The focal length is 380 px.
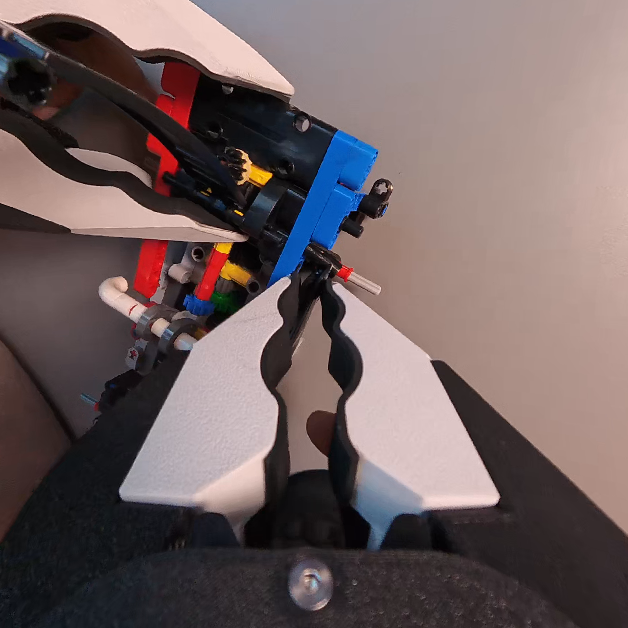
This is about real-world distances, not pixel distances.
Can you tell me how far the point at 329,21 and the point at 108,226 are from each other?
0.130 meters

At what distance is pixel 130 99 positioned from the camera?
0.088m

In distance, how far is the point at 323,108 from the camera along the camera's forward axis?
0.584 feet

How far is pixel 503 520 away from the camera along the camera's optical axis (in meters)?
0.061

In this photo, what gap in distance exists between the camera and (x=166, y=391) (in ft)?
0.275

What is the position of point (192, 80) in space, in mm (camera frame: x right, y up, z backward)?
(-45, 86, -141)

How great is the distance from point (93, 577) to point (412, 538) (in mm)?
46

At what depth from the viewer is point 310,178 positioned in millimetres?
140

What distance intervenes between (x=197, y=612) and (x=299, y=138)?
13.4 centimetres

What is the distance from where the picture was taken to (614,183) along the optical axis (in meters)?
0.151

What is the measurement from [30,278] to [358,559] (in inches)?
11.60

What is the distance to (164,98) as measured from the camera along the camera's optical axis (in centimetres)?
14.9

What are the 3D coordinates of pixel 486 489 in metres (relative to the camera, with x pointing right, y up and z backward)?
(0.029, -0.030, -0.065)

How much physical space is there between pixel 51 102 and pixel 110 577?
0.661 ft

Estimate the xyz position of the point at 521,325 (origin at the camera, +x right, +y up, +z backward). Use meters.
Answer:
(0.094, -0.005, -0.173)

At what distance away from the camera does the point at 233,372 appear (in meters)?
0.089

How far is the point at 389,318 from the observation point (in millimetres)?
191
